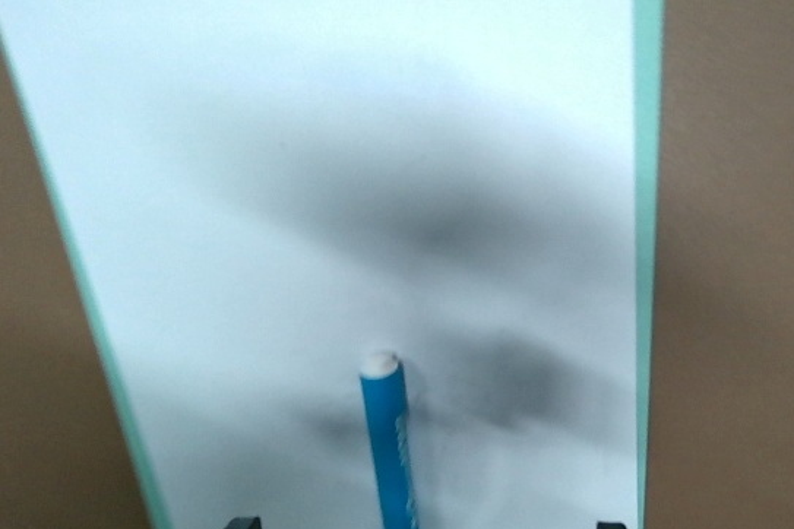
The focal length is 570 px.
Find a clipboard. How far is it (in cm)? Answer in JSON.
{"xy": [483, 152], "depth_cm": 20.1}
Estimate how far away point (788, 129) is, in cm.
19.9
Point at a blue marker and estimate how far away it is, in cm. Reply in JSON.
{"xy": [392, 474], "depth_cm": 22.9}
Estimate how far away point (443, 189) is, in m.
0.206
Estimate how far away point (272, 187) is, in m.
0.206
